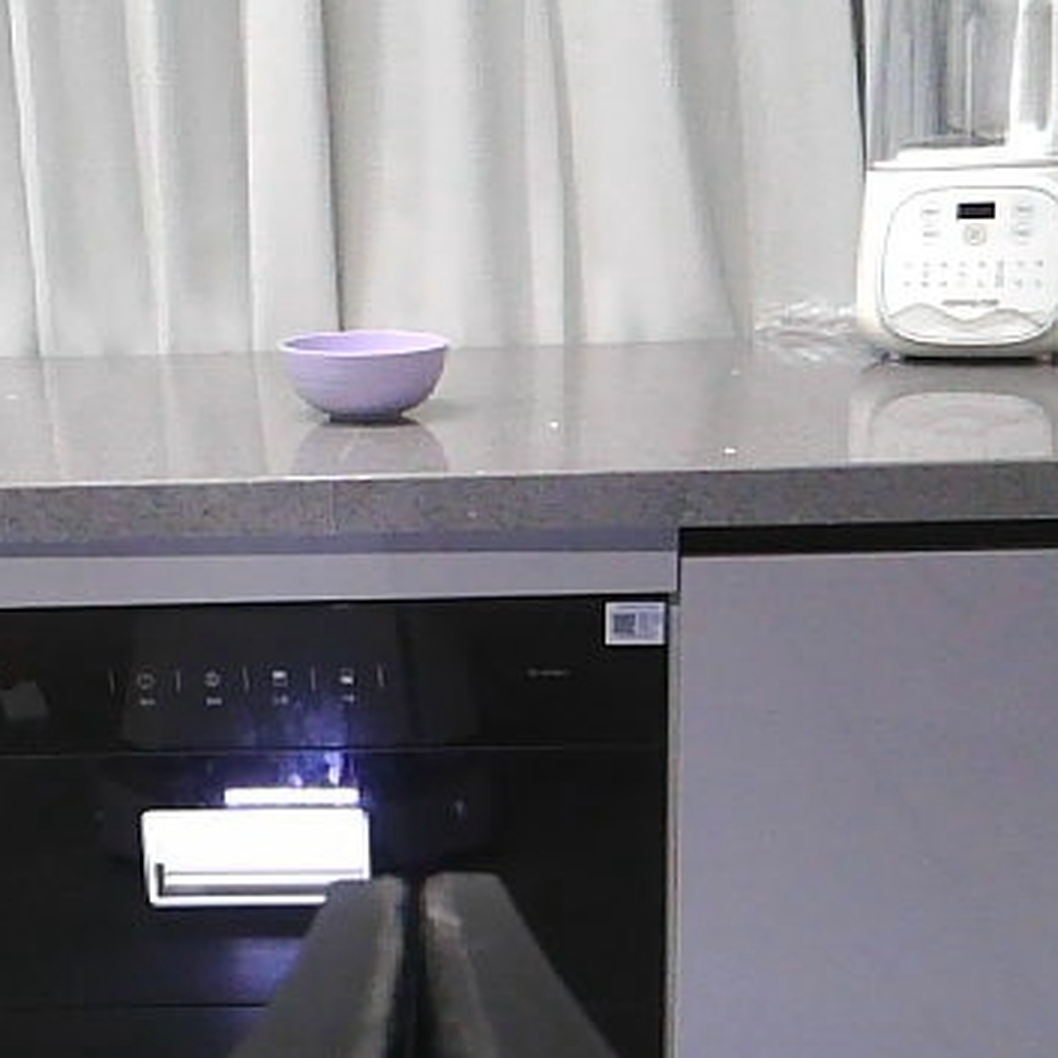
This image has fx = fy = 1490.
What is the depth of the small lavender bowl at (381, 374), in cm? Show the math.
Real size ≈ 11.4 cm
Edges: (289, 374), (439, 374)
Size in pixels = 439 - 289 = 150 px
Depth = focal length · real size / size in pixels = 1490 · 11.4 / 150 = 113.2 cm
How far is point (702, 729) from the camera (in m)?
1.02
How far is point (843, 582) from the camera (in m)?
0.98
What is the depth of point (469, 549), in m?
0.99
